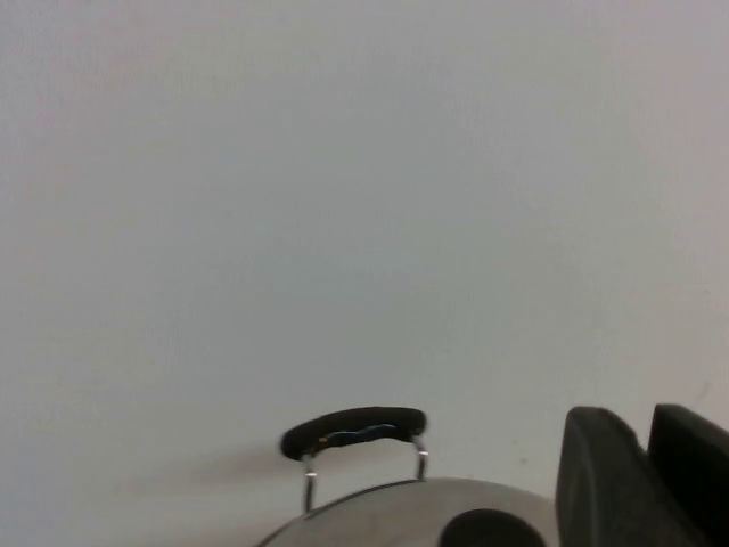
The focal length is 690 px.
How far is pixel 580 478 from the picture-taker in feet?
0.32

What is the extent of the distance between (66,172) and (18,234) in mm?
40

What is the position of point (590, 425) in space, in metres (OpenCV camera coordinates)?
(0.034, 0.021, 0.101)

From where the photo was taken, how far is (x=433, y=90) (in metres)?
0.36

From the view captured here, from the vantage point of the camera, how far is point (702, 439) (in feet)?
0.32

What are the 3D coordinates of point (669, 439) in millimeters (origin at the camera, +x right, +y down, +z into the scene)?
(46, 23, 103)

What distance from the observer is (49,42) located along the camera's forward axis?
0.30 m

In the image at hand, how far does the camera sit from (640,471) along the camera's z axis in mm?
88

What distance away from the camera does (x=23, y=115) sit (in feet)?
1.03

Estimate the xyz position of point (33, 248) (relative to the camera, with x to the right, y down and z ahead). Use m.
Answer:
(-0.159, -0.016, 0.338)

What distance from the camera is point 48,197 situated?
1.083 ft

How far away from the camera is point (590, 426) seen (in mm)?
101

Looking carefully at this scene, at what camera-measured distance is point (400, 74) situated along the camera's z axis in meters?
0.36
